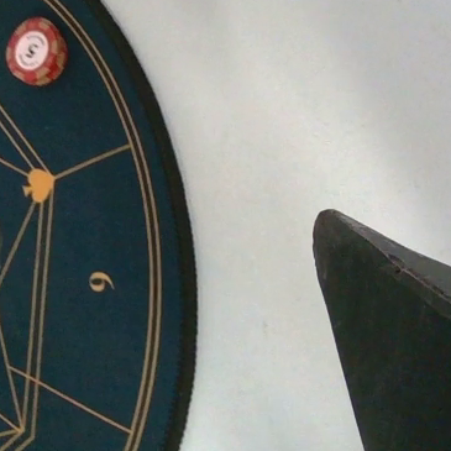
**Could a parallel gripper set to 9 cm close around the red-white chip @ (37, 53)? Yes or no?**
Yes

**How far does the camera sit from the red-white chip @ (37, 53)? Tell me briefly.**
The camera sees the red-white chip @ (37, 53) at a depth of 35.1 cm.

